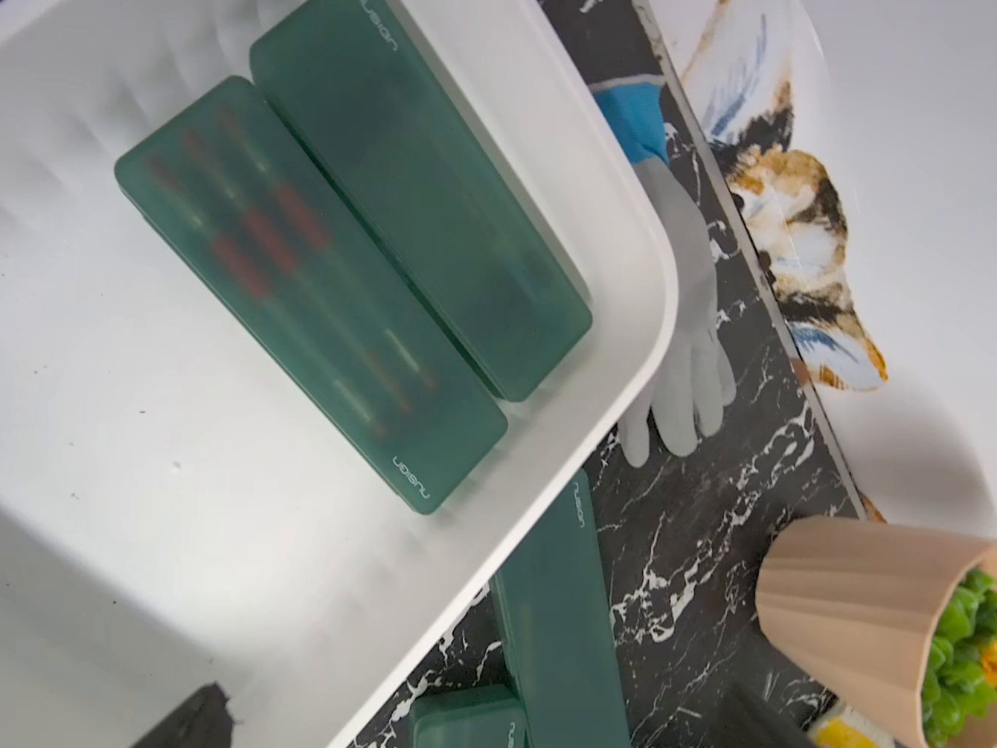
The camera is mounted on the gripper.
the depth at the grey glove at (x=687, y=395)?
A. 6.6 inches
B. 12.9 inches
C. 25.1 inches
B
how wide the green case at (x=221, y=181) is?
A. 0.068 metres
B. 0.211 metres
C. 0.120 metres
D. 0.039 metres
A
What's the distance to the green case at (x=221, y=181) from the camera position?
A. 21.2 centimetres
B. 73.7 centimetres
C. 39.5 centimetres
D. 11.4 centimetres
A
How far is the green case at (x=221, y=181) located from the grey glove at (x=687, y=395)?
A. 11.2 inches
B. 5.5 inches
A
